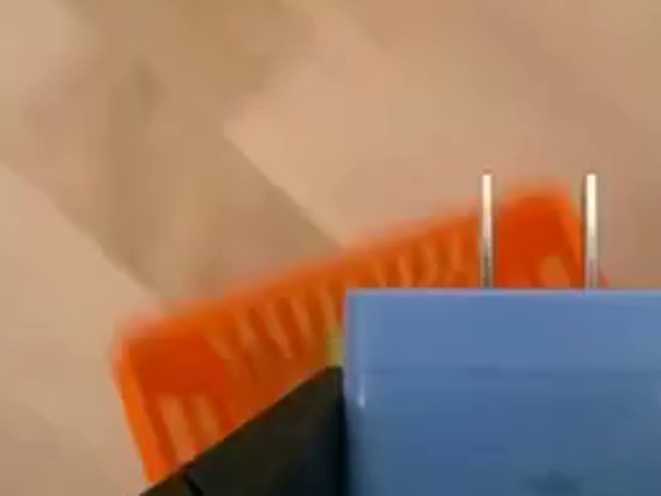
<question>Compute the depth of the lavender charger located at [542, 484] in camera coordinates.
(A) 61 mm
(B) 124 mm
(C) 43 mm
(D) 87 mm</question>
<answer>(D)</answer>
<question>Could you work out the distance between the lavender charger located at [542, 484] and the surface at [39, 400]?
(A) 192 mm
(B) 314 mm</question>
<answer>(A)</answer>
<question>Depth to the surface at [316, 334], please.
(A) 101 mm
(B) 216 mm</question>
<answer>(B)</answer>
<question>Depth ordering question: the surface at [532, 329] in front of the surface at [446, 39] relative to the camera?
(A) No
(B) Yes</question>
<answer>(B)</answer>
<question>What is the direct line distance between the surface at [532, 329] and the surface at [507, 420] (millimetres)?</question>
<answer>10 mm</answer>
